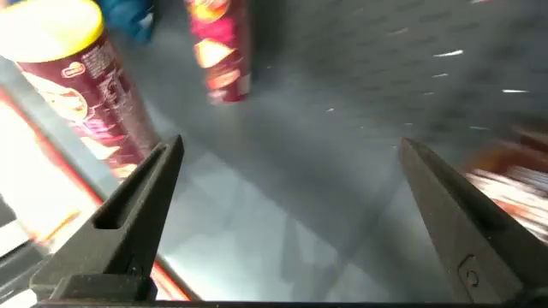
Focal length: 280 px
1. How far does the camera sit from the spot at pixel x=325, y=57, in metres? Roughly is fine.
0.37 m
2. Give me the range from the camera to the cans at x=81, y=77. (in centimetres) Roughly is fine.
20 cm
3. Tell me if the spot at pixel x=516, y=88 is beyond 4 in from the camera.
yes
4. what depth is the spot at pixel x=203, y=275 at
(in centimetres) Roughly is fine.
31 cm
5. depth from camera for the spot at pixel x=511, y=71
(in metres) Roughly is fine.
0.26 m
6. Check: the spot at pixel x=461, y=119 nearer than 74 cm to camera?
yes
